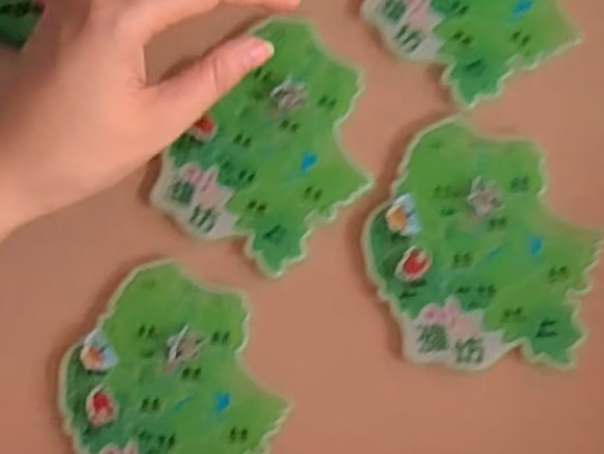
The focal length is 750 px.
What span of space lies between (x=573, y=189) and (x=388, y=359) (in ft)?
0.362

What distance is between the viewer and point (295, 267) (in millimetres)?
339

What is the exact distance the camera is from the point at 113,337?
344 millimetres

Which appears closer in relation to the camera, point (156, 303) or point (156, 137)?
point (156, 137)

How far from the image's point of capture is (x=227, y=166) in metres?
0.357

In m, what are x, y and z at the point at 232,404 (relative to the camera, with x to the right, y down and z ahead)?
(-0.030, 0.078, 0.330)

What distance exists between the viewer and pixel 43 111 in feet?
0.930

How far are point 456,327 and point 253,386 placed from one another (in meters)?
0.093

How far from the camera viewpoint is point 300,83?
35.7cm

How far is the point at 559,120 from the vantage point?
13.07 inches

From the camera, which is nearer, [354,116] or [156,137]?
[156,137]

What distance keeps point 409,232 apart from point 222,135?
99 mm

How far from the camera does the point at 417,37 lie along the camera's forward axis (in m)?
0.354

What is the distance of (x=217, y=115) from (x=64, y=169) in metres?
0.090

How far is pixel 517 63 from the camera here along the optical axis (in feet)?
1.123

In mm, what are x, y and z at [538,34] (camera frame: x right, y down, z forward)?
(109, -87, 343)

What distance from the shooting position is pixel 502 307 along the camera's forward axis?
31.8cm

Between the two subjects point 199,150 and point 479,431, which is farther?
point 199,150

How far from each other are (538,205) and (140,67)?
17.3cm

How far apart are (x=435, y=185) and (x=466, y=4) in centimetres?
8.7

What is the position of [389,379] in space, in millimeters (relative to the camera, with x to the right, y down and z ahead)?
(38, 66, 320)
